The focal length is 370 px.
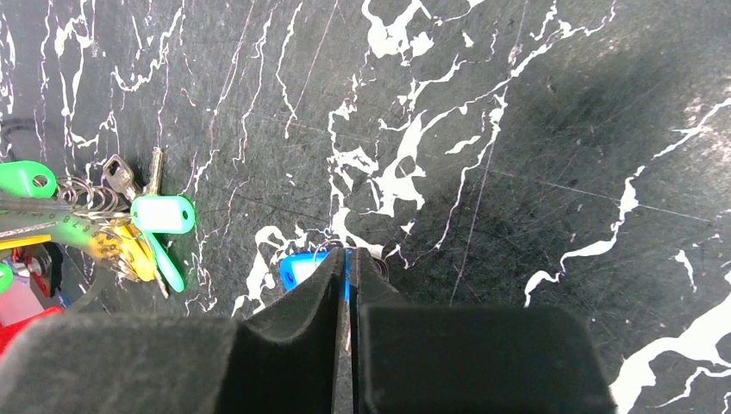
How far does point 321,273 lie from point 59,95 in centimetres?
28.4

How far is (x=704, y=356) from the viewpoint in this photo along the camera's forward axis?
102 millimetres

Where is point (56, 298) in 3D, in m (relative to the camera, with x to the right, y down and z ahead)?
(-0.325, 0.092, 0.387)

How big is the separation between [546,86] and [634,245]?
0.05 metres

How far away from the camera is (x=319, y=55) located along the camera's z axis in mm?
144

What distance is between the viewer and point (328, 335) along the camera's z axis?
4.08 inches

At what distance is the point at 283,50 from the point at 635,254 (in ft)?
0.47

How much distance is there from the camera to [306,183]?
0.16m

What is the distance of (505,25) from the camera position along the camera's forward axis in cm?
10.8

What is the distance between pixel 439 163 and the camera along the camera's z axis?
0.13 meters

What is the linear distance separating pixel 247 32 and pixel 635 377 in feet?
0.62

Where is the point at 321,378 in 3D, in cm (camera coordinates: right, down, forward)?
(-1.1, 4.1, 9.1)

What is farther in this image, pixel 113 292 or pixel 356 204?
pixel 113 292

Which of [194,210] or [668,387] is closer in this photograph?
[668,387]

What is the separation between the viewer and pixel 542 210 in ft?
0.38

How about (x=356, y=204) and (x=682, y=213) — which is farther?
(x=356, y=204)

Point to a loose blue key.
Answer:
[300,268]

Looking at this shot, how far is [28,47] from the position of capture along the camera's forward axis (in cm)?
27.8
